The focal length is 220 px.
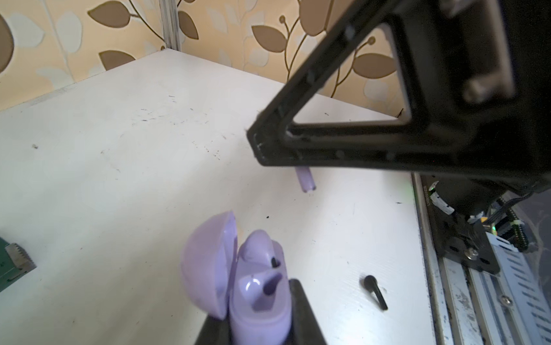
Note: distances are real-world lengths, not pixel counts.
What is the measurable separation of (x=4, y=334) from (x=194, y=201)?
0.617 feet

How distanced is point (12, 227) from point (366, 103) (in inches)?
27.62

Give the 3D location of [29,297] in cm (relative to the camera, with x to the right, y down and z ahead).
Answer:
(-22.6, 10.7, 18.6)

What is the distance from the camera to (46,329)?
0.175m

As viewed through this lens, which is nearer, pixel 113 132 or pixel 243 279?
pixel 243 279

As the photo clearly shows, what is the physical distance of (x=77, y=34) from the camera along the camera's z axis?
434mm

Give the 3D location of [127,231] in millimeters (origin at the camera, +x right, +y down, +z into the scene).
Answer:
(-172, 64, 242)

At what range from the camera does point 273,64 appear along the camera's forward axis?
2.076 feet

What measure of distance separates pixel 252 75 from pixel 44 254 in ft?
1.741

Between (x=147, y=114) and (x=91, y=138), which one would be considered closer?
(x=91, y=138)

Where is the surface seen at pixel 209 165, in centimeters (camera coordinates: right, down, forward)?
(-10.4, -1.0, 33.4)

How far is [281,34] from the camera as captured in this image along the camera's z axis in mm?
581

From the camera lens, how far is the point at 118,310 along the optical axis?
19.3 centimetres

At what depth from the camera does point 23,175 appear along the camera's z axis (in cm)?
26.8

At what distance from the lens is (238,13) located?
58.5 centimetres

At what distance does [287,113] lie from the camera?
0.250ft

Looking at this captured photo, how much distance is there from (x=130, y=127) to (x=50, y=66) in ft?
0.797

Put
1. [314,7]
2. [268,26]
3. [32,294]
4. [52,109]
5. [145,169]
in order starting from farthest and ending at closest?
[268,26] > [314,7] > [52,109] > [145,169] > [32,294]

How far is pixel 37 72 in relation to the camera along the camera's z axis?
15.36 inches

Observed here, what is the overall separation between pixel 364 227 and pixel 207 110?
0.349 m

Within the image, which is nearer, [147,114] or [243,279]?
[243,279]

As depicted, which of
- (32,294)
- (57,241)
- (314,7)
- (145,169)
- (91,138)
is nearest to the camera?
(32,294)

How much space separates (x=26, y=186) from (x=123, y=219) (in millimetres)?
141
